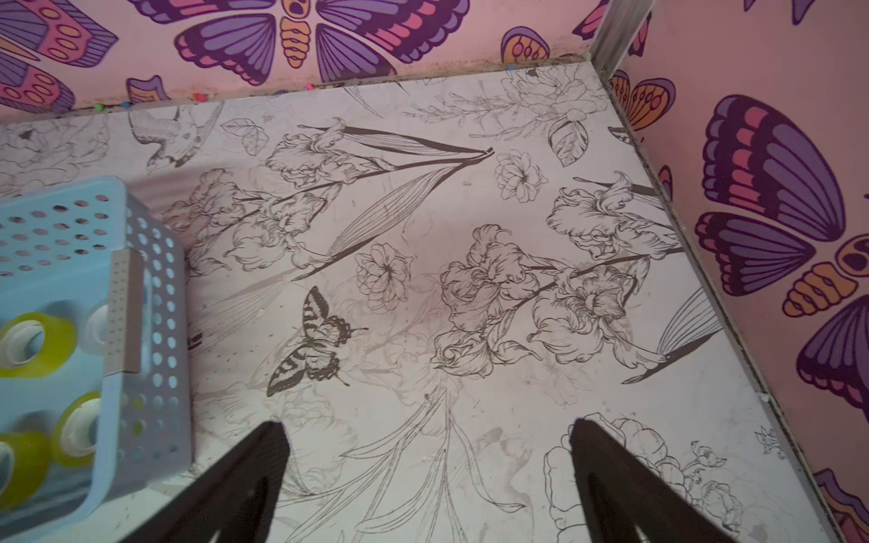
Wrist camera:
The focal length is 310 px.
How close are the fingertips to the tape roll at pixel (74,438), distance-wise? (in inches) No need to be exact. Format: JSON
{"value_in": 12}
